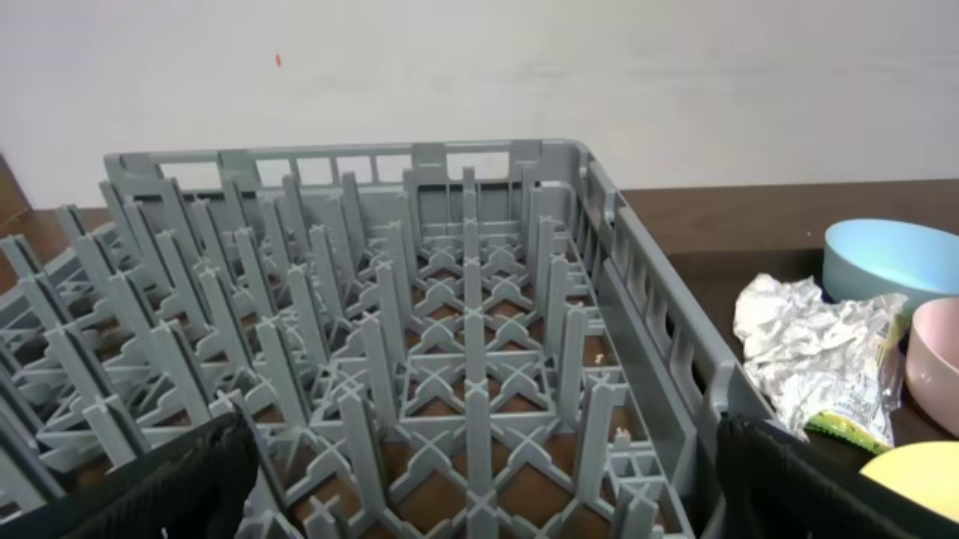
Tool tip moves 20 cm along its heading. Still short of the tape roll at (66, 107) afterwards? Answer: I can't tell, because I don't see any tape roll.
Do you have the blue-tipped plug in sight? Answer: No.
